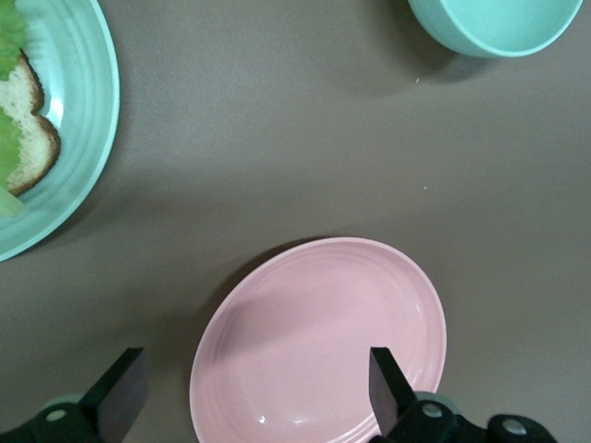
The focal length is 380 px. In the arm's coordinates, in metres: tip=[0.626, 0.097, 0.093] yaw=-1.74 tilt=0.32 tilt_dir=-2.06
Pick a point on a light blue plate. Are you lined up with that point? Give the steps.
Light blue plate: at (70, 51)
Going straight down, the gripper lands at: (229, 291)
Gap right in the picture ≈ -0.078 m
Gap up in the picture ≈ 0.142 m
Picture right, in the arm's axes = (cos(yaw), sin(yaw)) = (cos(-1.74), sin(-1.74)) = (-0.168, -0.986)
Picture up, in the arm's axes = (-sin(yaw), cos(yaw)) = (0.986, -0.168)
Move = gap right × picture right + gap up × picture up = -0.078 × (-0.168, -0.986) + 0.142 × (0.986, -0.168) = (0.153, 0.053) m
New position = tip + move = (0.626, 0.097) + (0.153, 0.053) = (0.779, 0.150) m
Length of the move = √(0.153² + 0.053²) = 0.162 m
Lined up (within 0.02 m)? 0.162 ≥ 0.02, so no
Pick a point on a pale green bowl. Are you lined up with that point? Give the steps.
Pale green bowl: at (479, 15)
Going straight down, the gripper lands at: (229, 291)
Gap right in the picture ≈ 0.194 m
Gap up in the picture ≈ 0.180 m
Picture right, in the arm's axes = (cos(yaw), sin(yaw)) = (cos(-1.74), sin(-1.74)) = (-0.168, -0.986)
Picture up, in the arm's axes = (-sin(yaw), cos(yaw)) = (0.986, -0.168)
Move = gap right × picture right + gap up × picture up = 0.194 × (-0.168, -0.986) + 0.180 × (0.986, -0.168) = (0.145, -0.222) m
New position = tip + move = (0.626, 0.097) + (0.145, -0.222) = (0.771, -0.125) m
Length of the move = √(0.145² + (-0.222)²) = 0.265 m
Lined up (within 0.02 m)? 0.265 ≥ 0.02, so no
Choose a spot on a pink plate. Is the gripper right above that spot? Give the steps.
Pink plate: at (280, 375)
Going straight down, the gripper lands at: (229, 291)
Gap right in the picture ≈ 0.038 m
Gap up in the picture ≈ -0.079 m
Picture right, in the arm's axes = (cos(yaw), sin(yaw)) = (cos(-1.74), sin(-1.74)) = (-0.168, -0.986)
Picture up, in the arm's axes = (-sin(yaw), cos(yaw)) = (0.986, -0.168)
Move = gap right × picture right + gap up × picture up = 0.038 × (-0.168, -0.986) + (-0.079) × (0.986, -0.168) = (-0.084, -0.024) m
New position = tip + move = (0.626, 0.097) + (-0.084, -0.024) = (0.542, 0.073) m
Length of the move = √((-0.084)² + (-0.024)²) = 0.087 m
Lined up (within 0.02 m)? 0.087 ≥ 0.02, so no
